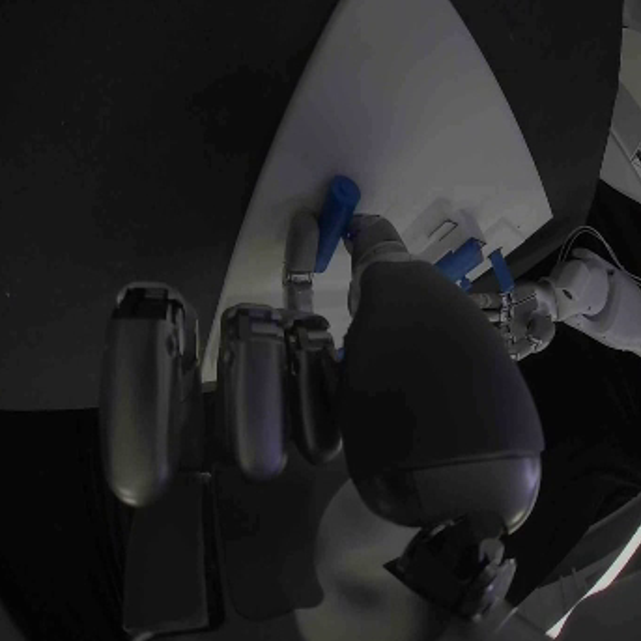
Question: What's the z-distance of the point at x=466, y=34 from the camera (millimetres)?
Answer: 54 mm.

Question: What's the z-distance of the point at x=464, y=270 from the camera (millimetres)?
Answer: 166 mm.

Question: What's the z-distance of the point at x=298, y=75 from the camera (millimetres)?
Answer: 65 mm.

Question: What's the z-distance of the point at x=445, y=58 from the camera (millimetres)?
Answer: 62 mm.

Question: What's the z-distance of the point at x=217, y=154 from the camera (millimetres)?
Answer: 82 mm.

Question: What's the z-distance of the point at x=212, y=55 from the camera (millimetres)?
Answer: 53 mm.

